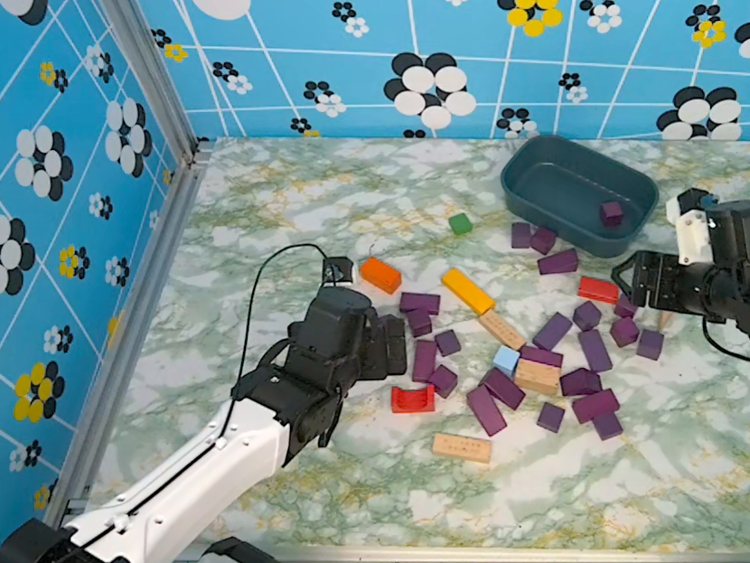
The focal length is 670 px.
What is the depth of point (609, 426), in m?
0.89
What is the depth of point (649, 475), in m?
0.86
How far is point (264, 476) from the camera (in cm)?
57.3
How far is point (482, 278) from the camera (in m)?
1.05
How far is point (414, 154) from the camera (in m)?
1.22
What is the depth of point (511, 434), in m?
0.90
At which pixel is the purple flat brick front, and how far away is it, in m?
(585, 407), 0.917 m
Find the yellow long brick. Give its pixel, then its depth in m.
(467, 291), 1.030 m
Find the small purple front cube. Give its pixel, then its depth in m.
(549, 418), 0.899 m
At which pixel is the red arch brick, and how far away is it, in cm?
(402, 401), 89.8 cm
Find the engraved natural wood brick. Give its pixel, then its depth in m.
(498, 328), 0.976 m
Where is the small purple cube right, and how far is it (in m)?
(606, 425), 0.894 m
